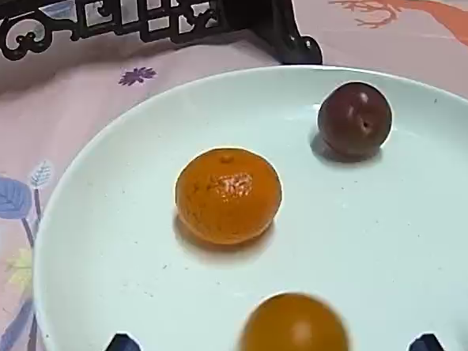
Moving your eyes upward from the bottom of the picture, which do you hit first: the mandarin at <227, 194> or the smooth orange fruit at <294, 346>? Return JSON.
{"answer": "the smooth orange fruit"}
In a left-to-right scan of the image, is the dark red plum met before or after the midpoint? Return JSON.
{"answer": "after"}
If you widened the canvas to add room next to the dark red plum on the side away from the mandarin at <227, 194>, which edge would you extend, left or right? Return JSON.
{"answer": "right"}
